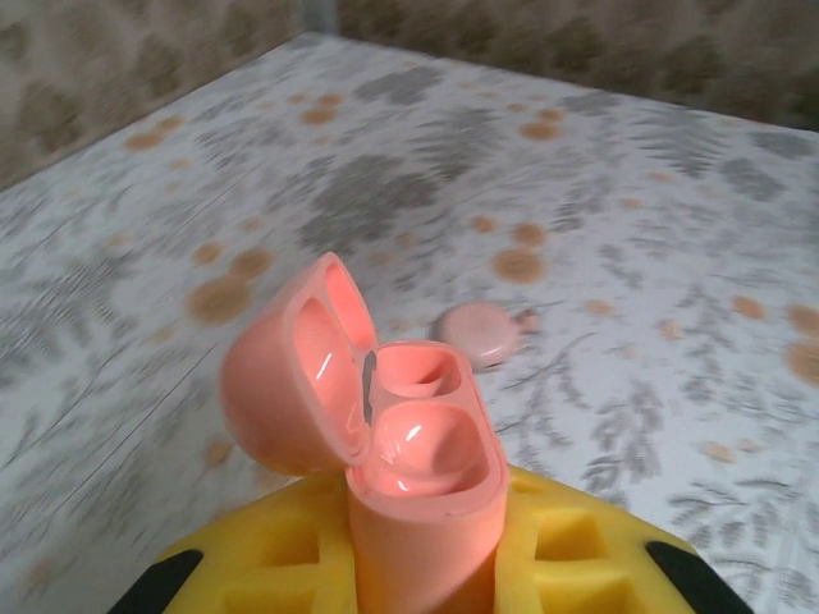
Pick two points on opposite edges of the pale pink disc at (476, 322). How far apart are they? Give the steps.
Actual size ≈ 4.7 cm
Endpoints: (455, 307), (515, 351)
Size in pixels = √((515 - 455)² + (351 - 307)²) = 74 px
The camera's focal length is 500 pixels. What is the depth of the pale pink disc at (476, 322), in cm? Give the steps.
Depth = focal length × actual size / size in pixels = 500 × 4.7 / 74 = 31.8 cm
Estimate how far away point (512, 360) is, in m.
0.317
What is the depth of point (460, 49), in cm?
70.6
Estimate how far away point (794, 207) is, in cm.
42.9
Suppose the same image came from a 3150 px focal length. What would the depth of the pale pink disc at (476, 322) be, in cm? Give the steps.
Depth = focal length × actual size / size in pixels = 3150 × 4.7 / 74 = 200.1 cm
